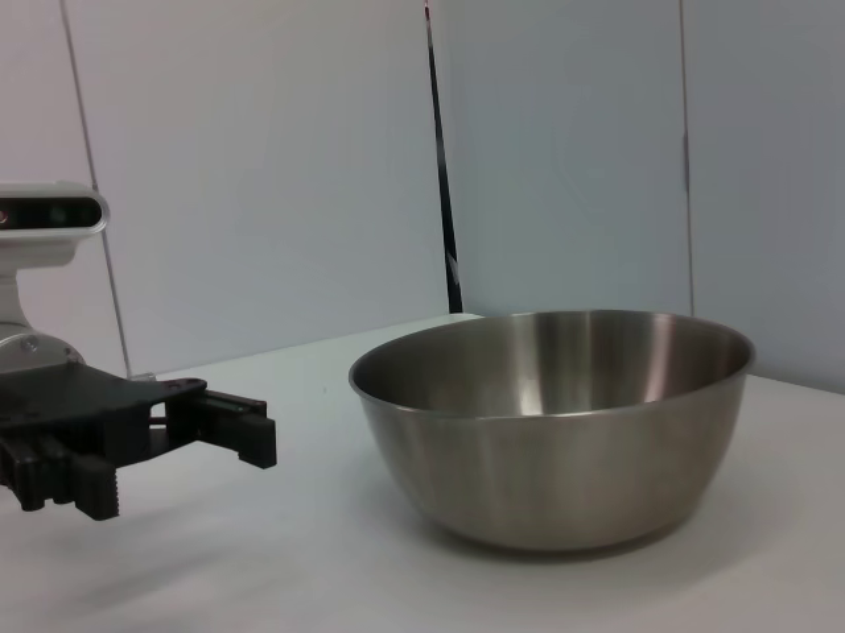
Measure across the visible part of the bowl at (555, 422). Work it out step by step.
Physical size ~ 17.9 cm
Edges: (376, 437), (735, 426)
Apparent size = sqrt((735 - 376)**2 + (437 - 426)**2) = 359 px
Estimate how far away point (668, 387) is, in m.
0.491
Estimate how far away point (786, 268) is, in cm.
62.5
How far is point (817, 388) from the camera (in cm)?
62.6
